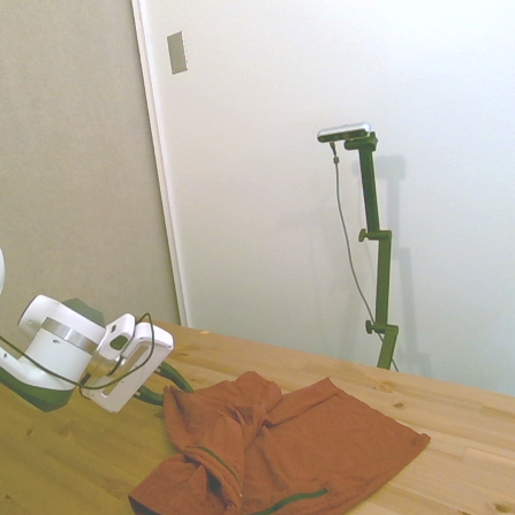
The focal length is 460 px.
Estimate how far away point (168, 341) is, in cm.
83.0
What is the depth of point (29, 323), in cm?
76.7
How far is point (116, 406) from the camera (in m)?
0.881
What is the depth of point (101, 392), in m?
0.869
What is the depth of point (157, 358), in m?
0.841
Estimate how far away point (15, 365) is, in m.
0.642
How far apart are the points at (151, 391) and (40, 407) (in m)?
0.261
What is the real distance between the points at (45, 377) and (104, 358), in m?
0.143
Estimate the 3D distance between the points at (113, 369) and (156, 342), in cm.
9.4
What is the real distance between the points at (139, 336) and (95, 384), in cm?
14.0
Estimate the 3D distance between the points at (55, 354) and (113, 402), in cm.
23.4
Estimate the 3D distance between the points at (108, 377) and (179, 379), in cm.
13.2
